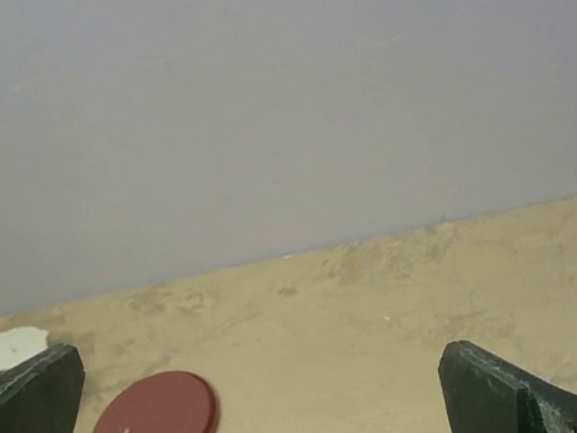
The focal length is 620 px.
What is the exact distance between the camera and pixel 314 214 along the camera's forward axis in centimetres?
75.5

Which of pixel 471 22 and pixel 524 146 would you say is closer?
pixel 471 22

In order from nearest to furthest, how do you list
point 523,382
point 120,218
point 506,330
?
point 523,382
point 506,330
point 120,218

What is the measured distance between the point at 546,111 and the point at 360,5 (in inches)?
9.09

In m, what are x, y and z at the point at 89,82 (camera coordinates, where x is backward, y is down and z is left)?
(-0.678, -0.145, 0.217)

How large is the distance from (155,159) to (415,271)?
1.088ft

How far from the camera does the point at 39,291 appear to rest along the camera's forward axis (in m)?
0.84

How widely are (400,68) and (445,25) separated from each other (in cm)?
6.0

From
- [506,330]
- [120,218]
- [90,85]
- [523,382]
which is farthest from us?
[120,218]

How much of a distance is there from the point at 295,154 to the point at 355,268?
167 millimetres

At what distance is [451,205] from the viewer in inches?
29.14

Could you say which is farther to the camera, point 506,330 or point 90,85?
point 90,85

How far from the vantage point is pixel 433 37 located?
2.091 ft

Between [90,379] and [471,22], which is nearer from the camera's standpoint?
[471,22]

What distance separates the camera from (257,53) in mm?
653

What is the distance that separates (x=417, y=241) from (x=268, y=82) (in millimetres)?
267

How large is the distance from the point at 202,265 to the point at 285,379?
0.21 metres

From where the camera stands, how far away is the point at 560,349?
0.57 metres

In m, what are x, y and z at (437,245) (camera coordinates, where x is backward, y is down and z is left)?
(-0.759, 0.036, -0.180)

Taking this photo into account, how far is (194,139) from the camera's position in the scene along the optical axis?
0.71 metres

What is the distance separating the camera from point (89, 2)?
631 mm

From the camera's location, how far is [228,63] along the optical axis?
660 mm

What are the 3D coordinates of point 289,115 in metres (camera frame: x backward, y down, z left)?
(-0.689, -0.110, -0.001)
